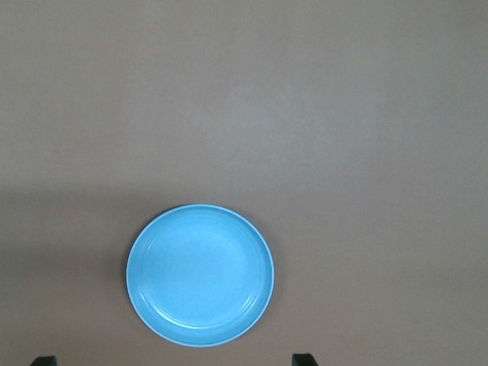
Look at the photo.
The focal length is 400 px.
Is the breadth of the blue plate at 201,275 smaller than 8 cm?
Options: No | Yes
No
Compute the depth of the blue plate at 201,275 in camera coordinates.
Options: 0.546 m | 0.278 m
0.546 m
